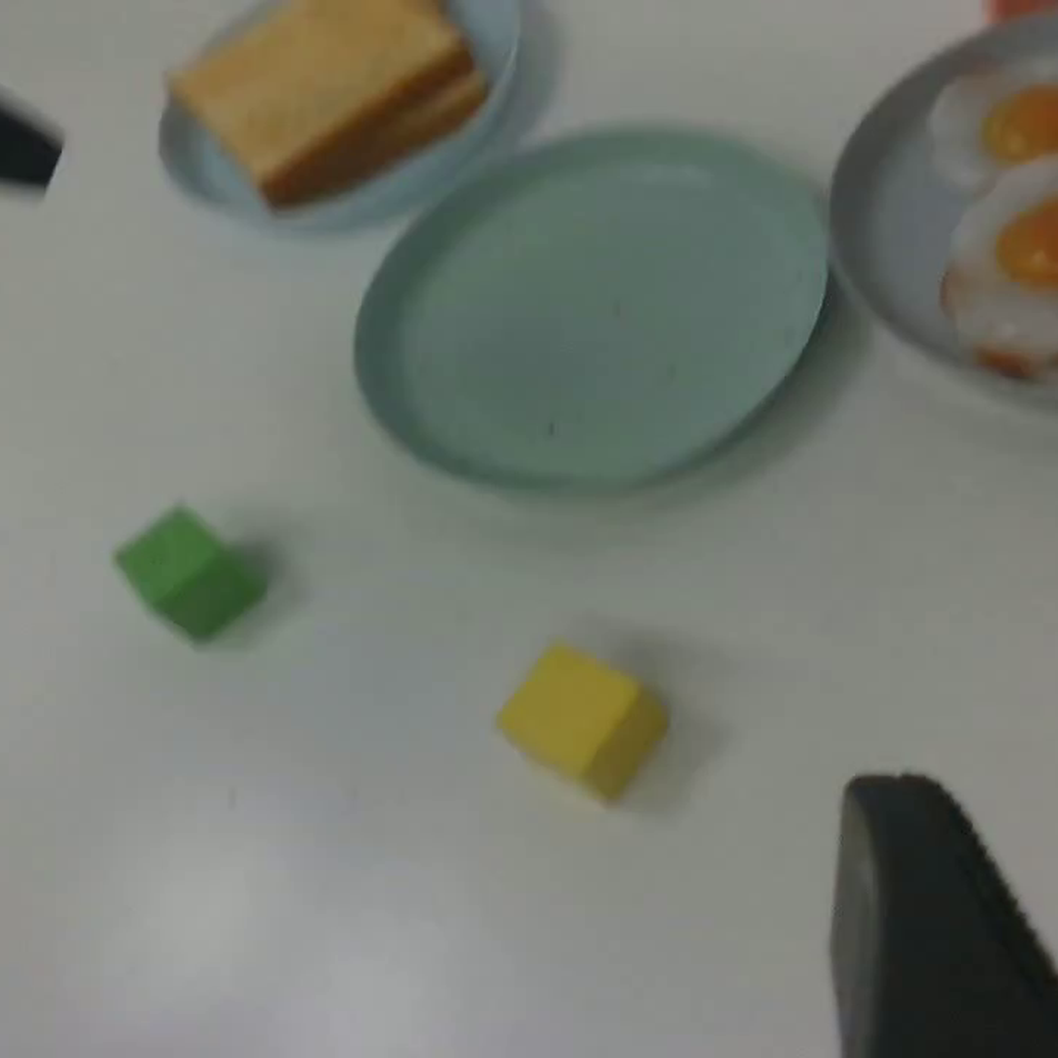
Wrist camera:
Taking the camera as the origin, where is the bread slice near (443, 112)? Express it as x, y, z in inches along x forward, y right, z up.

23.5, -1.1, 7.8

